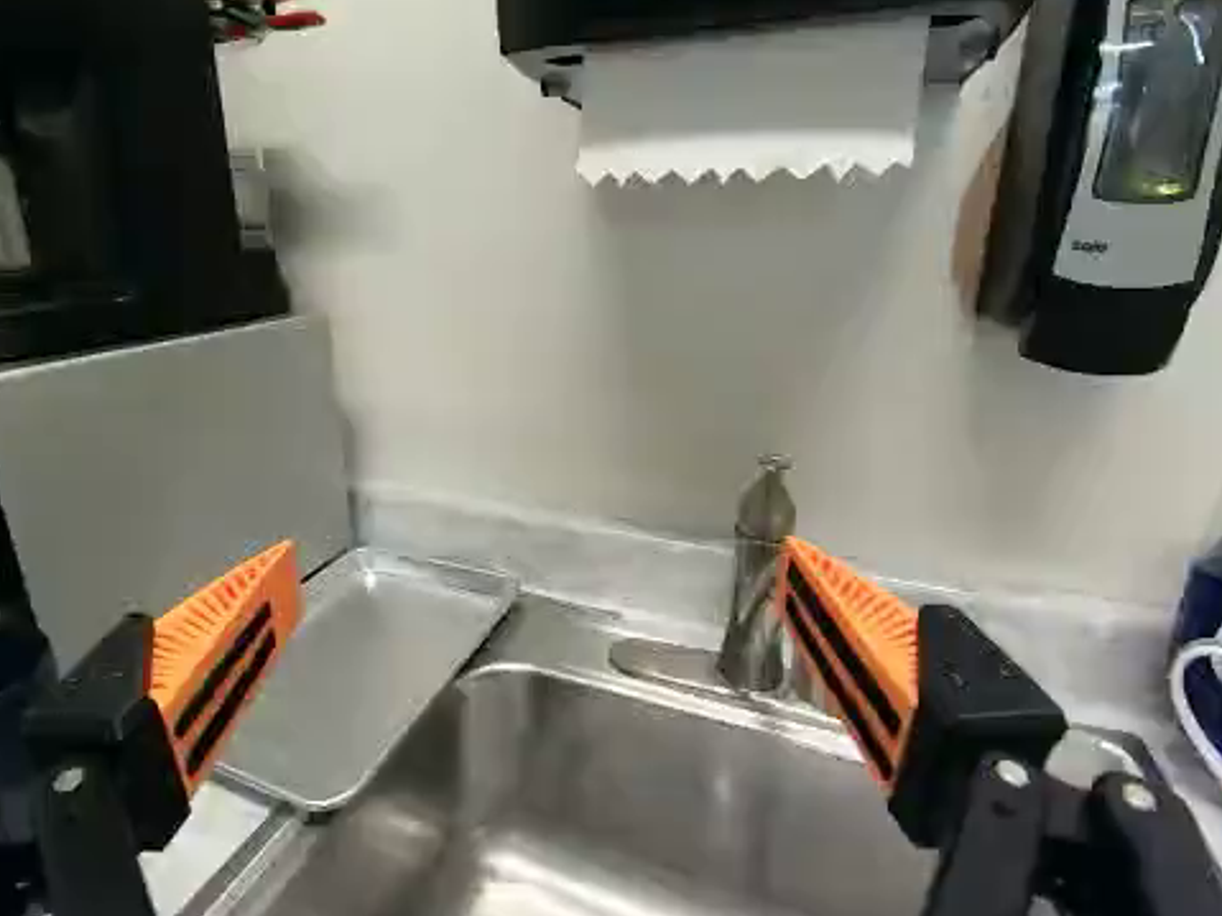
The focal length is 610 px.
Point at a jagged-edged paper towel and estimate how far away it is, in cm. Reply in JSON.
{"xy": [753, 103], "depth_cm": 36.3}
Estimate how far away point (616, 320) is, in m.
0.632
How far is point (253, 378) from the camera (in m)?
0.595
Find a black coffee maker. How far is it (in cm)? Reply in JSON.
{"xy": [116, 116], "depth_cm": 47.6}
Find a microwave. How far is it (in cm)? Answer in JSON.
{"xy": [182, 473], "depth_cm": 53.3}
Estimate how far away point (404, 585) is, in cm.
73.6
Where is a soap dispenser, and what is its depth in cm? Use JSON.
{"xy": [1149, 139], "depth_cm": 37.5}
